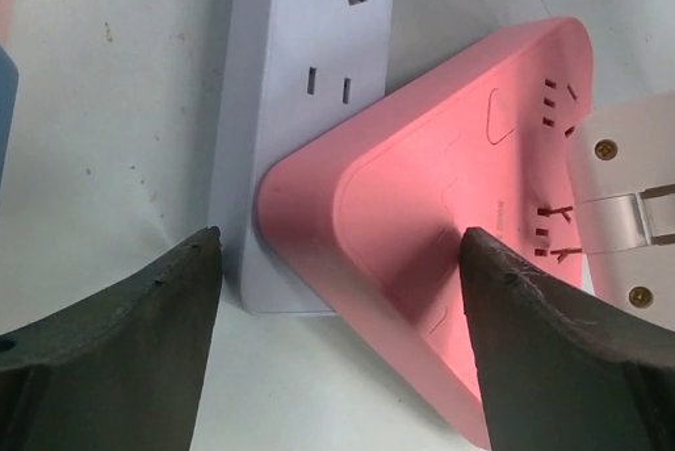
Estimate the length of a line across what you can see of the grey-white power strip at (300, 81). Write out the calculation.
True size ~ 4.8 cm
Edges: (225, 72), (383, 91)
Apparent size = sqrt((383 - 225)**2 + (91 - 72)**2) = 159 px
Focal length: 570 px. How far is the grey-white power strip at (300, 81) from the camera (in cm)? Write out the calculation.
Depth = focal length * true size / apparent size = 570 * 4.8 / 159 = 17.2 cm
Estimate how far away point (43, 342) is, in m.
0.078
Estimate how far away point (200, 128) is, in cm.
17.9
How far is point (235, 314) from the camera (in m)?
0.179
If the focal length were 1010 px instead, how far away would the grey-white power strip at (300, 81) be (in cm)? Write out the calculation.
Depth = focal length * true size / apparent size = 1010 * 4.8 / 159 = 30.5 cm
